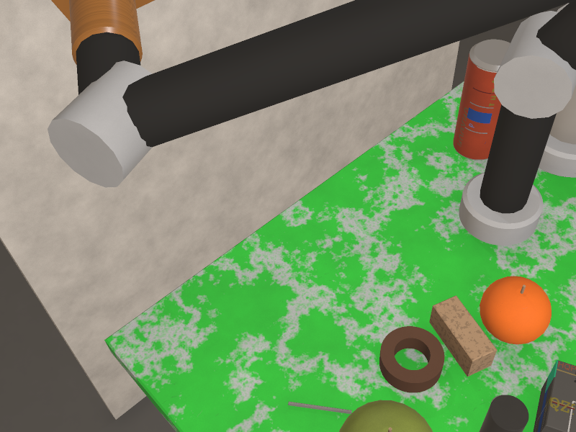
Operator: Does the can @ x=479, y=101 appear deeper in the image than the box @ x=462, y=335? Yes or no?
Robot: yes
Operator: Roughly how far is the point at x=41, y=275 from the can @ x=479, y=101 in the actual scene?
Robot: 24.8 in
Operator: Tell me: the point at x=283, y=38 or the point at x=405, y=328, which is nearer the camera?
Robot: the point at x=283, y=38
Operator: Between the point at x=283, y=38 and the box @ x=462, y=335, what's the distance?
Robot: 12.3 in
